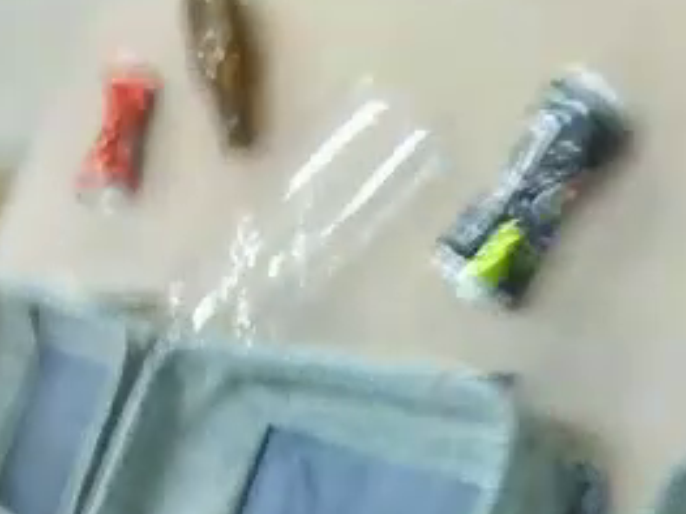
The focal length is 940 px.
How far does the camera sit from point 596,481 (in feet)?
1.50

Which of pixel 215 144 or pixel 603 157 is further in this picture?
pixel 215 144

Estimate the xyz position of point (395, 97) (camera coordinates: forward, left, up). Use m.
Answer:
(0.664, -0.036, 0.113)

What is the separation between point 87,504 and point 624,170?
40.5cm

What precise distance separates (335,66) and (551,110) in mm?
252

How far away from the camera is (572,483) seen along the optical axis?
444mm

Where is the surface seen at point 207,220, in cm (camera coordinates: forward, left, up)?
(75.1, 10.8, 3.0)

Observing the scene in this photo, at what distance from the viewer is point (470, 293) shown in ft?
1.84

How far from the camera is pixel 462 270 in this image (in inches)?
20.26

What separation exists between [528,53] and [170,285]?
0.33 meters

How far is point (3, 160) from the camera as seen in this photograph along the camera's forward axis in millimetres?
2903

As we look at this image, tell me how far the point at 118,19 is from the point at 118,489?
578 mm

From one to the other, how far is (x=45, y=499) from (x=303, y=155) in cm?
36.3

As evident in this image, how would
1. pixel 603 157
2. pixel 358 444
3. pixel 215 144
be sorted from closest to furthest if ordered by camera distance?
1. pixel 603 157
2. pixel 358 444
3. pixel 215 144

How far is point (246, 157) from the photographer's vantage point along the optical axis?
0.75 m

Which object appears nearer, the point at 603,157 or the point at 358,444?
the point at 603,157

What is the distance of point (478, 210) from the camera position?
0.52 meters

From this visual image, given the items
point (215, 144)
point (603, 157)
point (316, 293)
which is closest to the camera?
point (603, 157)

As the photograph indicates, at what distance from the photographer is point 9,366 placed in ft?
2.78

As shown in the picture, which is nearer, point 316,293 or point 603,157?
point 603,157

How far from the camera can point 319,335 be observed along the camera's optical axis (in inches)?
24.65

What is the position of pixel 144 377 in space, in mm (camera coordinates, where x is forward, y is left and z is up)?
(595, 128, -75)

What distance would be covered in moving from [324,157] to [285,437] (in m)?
0.21
